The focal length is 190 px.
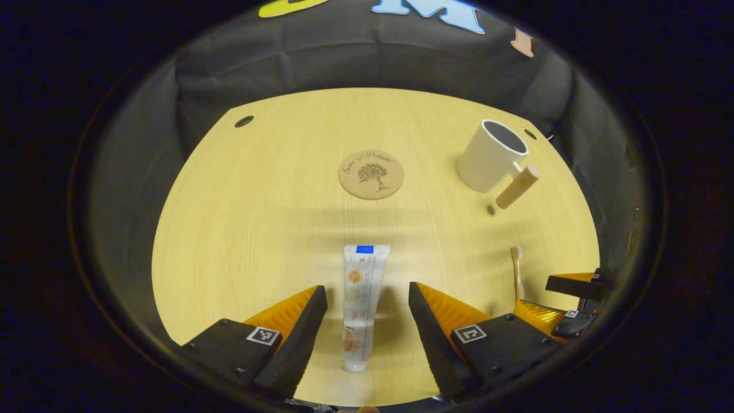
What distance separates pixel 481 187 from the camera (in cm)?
24.1

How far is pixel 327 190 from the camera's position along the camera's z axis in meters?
0.23

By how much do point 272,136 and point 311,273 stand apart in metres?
0.29

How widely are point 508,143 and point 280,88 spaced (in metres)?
0.82

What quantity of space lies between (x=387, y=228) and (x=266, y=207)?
0.16 m

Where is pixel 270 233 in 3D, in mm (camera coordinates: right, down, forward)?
(-118, 29, 201)

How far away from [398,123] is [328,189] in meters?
0.22

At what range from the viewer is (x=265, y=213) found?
213 mm

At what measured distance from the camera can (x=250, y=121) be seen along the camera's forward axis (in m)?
0.33

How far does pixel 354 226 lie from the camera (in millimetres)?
212

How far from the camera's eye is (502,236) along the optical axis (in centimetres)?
21.3

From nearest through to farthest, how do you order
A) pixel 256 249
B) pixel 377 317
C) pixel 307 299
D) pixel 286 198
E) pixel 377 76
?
pixel 307 299 → pixel 377 317 → pixel 256 249 → pixel 286 198 → pixel 377 76

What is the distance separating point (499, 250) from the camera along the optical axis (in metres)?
0.20

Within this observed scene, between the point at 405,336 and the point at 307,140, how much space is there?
0.35 meters

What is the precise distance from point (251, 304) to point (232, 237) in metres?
0.10

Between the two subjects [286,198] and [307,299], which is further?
[286,198]

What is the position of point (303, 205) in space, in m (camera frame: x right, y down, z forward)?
(-0.081, -0.009, 0.221)

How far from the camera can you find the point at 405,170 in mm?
258

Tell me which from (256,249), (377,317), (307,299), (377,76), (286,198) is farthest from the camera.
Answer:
(377,76)

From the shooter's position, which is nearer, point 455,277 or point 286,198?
point 455,277

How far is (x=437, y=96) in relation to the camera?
1.400 feet

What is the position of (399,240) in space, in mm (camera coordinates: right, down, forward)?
(38, 37, 206)

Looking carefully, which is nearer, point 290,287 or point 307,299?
point 307,299
